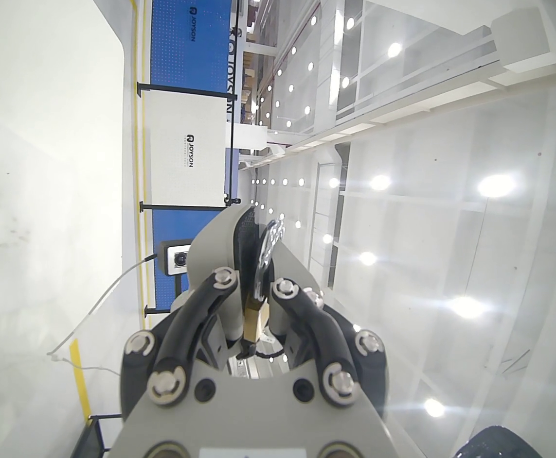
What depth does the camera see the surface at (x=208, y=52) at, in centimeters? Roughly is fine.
268 centimeters.
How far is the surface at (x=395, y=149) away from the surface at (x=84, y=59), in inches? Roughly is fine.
317 inches.
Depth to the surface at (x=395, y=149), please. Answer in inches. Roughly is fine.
280 inches.
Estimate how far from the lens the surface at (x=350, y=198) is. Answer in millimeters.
8266 millimeters.
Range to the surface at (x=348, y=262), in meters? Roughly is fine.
8.22 meters.
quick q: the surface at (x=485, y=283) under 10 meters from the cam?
Yes.
